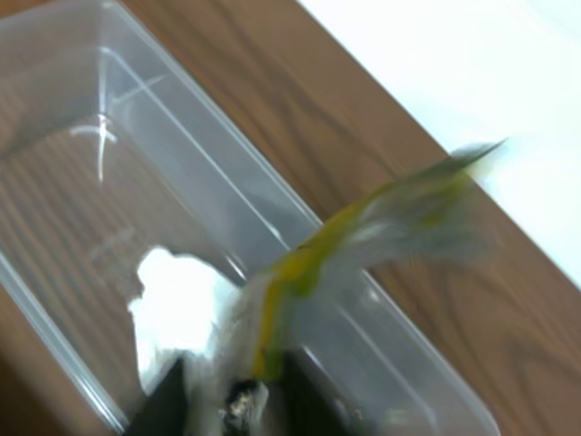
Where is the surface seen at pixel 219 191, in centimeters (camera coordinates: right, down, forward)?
(-4.3, -1.6, 26.8)

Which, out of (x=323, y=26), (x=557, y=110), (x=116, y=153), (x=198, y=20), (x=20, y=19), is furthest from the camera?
(x=323, y=26)

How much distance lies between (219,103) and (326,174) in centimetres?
10.5

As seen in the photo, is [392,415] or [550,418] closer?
[392,415]

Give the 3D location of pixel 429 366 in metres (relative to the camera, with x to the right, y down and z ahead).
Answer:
(0.066, 0.071, 0.232)

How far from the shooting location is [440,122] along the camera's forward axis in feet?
1.411

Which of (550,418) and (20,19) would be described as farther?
(550,418)

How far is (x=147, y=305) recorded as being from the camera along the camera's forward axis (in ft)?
0.908

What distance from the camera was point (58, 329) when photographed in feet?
0.817

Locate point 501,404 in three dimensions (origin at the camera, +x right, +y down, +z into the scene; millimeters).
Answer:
(150, 135, 353)

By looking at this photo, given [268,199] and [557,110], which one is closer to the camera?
[268,199]

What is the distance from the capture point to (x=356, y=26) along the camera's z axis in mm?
431

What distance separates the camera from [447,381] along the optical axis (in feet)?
0.748

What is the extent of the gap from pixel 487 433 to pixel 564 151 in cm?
24.6

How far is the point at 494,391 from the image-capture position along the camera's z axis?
0.356 meters

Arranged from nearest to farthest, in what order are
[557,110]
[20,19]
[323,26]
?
1. [20,19]
2. [557,110]
3. [323,26]

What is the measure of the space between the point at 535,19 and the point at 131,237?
0.317 metres

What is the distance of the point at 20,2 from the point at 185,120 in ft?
0.682

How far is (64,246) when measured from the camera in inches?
10.78

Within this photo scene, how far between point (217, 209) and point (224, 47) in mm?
186

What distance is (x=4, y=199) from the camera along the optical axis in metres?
0.270

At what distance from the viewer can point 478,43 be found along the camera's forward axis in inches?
14.65

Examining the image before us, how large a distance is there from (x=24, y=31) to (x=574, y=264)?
1.471 feet
